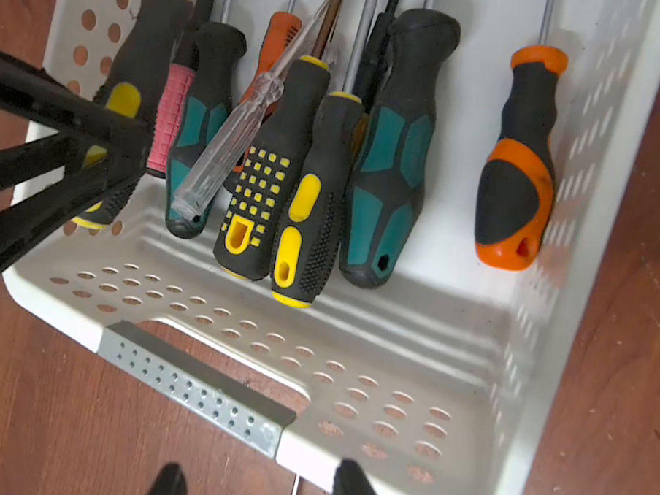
**i need the depth for the point at <649, 444>
(Unit: centimetres) A rough figure will do. Don't use digits.**
twenty-one centimetres

**Looking at this photo, what's the depth of the point at <392, 223> (centimetres)? A rough figure will do. Don't use digits.**
twenty centimetres

**what is distance of the point at <331, 377> to the camera
(Unit: centimetres) A rough figure will do. Don't use digits.**
twenty-one centimetres

**camera-to-point at <209, 431> minus camera-to-point at <537, 165> (centimetres)? A rough figure will do. Don't use digits.**
seven centimetres

**From where this photo was taken, how far away is the point at <315, 36> (centimetres)? A rough figure will do. Don't use digits.**
twenty-three centimetres

